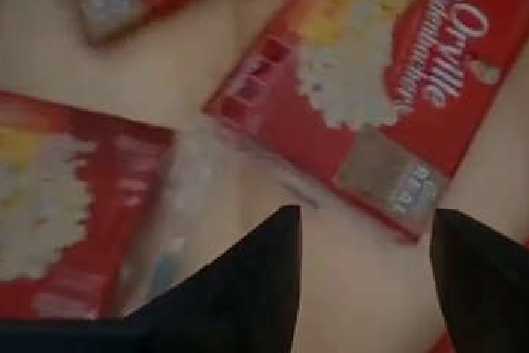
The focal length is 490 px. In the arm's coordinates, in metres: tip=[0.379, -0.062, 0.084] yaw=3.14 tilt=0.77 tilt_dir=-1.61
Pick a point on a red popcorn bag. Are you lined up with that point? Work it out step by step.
Red popcorn bag: pixel (6, 183)
Where the gripper would land if it went straight down: (349, 289)
Error right in the picture ≈ -0.133 m
Error up in the picture ≈ 0.036 m
Picture right, in the arm's axes = (cos(yaw), sin(yaw)) = (cos(3.14), sin(3.14)) = (-1.000, 0.002)
Picture up, in the arm's axes = (-sin(yaw), cos(yaw)) = (-0.002, -1.000)
Move = error right * picture right + error up * picture up = -0.133 * (-1.000, 0.002) + 0.036 * (-0.002, -1.000) = (0.133, -0.036) m
Target = tip + move = (0.379, -0.062) + (0.133, -0.036) = (0.512, -0.098) m
Length of the move = sqrt(0.133^2 + (-0.036)^2) = 0.138 m
Lined up (within 0.02 m)? 0.138 >= 0.02, so no
